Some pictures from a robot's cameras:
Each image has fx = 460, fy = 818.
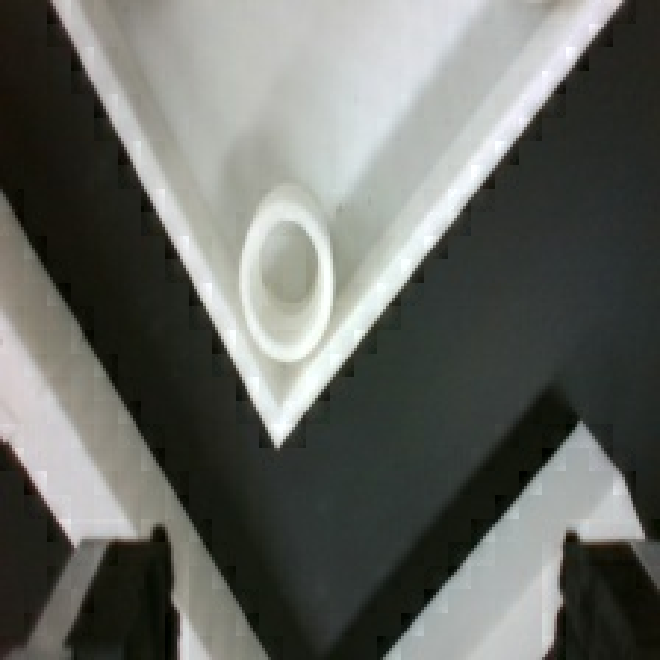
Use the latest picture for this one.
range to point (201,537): 20.4 cm
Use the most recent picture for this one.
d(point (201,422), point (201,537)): 3.1 cm
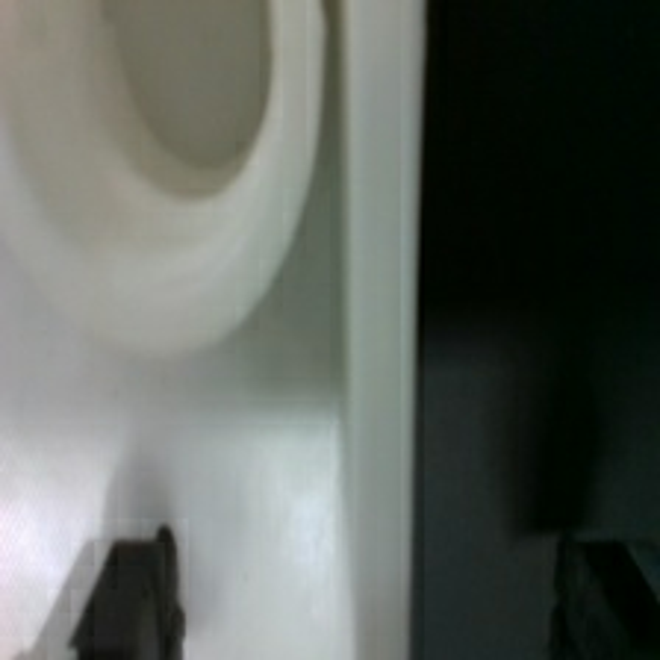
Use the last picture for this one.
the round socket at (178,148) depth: 7.7 cm
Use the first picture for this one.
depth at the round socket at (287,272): 18.5 cm
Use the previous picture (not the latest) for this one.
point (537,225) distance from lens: 18.7 cm
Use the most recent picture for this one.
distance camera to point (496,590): 10.0 cm
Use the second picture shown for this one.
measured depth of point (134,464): 8.8 cm
